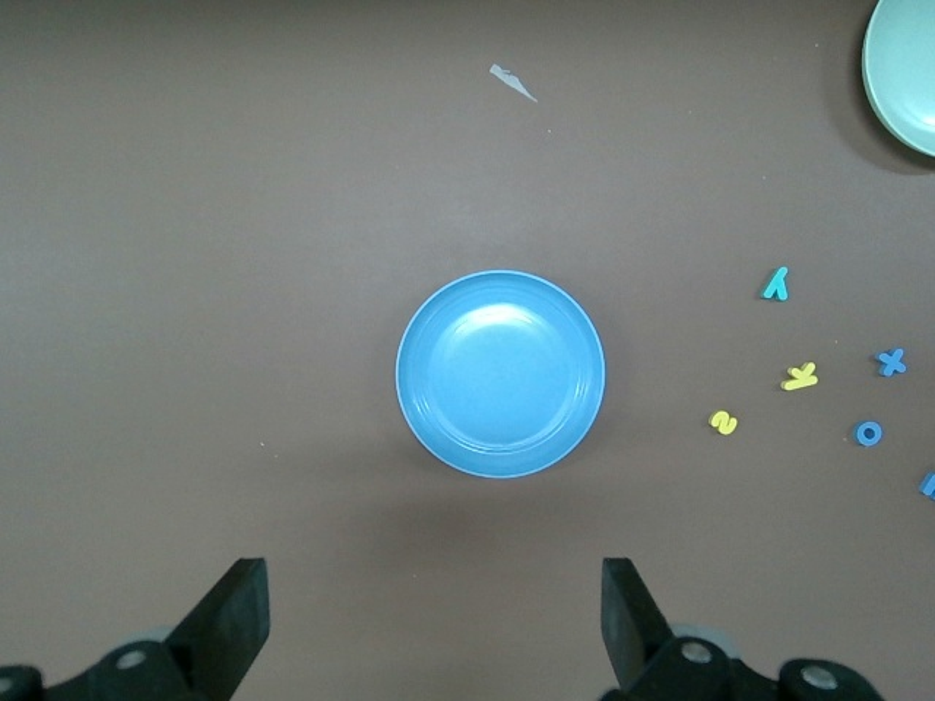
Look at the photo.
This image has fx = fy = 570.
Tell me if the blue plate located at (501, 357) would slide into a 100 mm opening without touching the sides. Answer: no
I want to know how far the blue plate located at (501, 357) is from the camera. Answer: approximately 550 mm
